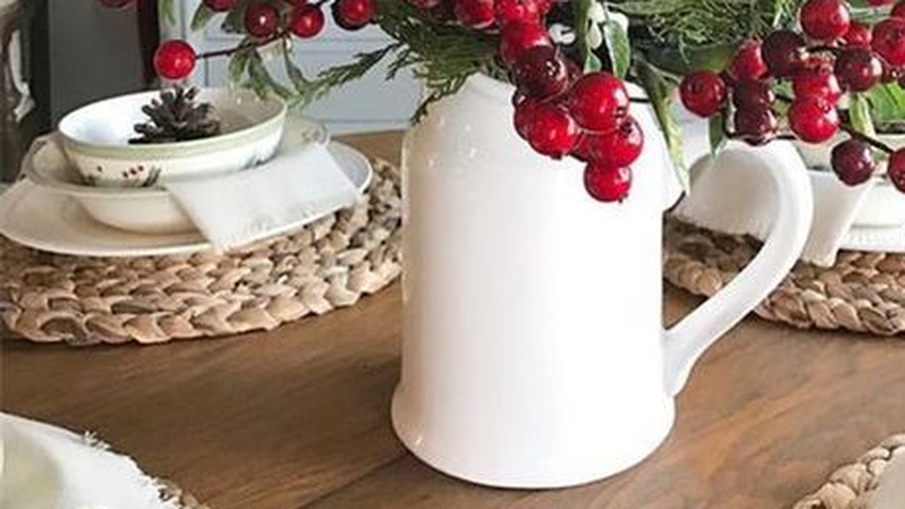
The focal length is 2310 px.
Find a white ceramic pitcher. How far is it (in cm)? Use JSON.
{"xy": [551, 298], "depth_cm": 147.9}
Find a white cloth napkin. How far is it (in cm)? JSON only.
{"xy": [756, 204], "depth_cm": 174.9}
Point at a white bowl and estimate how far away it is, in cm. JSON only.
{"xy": [135, 200], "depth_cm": 174.4}
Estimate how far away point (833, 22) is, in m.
1.350
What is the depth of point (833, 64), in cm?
137.4
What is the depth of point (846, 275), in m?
1.734
